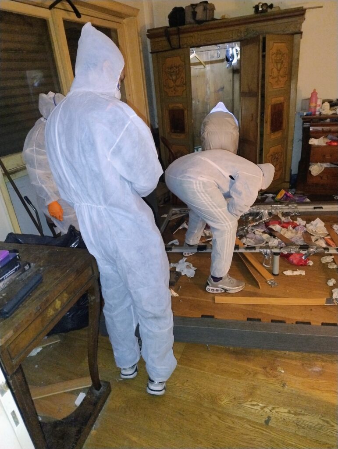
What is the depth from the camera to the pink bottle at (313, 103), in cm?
371.1
